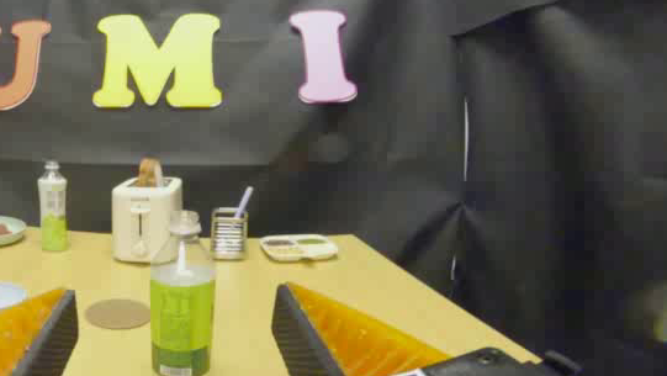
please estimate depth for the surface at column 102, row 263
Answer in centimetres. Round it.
About 67 centimetres from the camera.
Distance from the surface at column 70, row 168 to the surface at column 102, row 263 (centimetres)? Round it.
It's about 39 centimetres.
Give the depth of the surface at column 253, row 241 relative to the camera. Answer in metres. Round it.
0.97 metres.
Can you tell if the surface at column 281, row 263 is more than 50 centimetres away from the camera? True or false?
true
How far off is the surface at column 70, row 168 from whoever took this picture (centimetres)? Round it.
Maybe 87 centimetres.
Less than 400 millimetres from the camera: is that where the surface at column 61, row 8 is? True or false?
false
